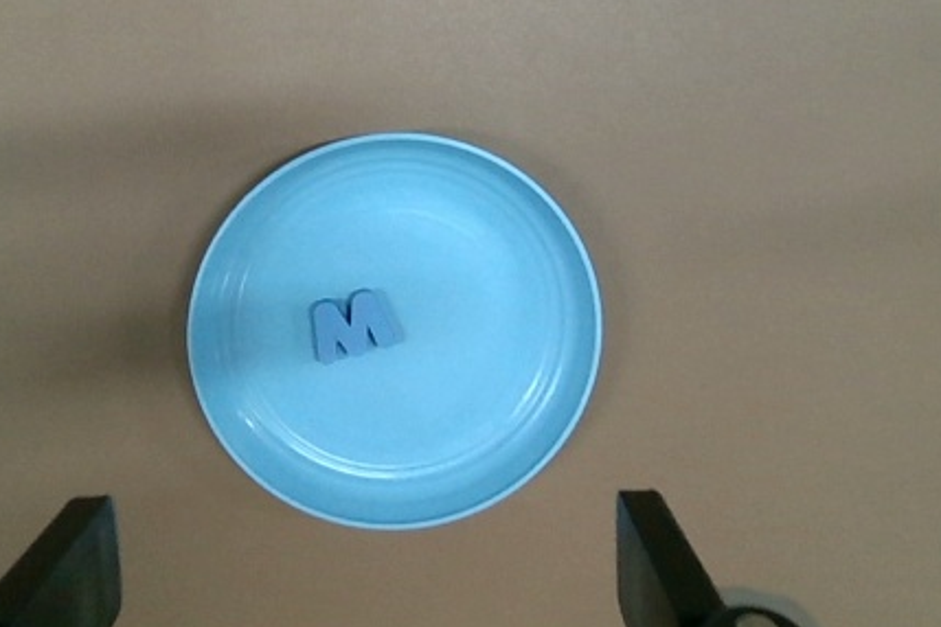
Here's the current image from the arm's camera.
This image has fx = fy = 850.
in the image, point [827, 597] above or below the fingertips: below
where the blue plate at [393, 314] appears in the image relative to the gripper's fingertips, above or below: above
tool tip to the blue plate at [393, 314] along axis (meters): 0.26
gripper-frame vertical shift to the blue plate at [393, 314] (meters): 0.03 down
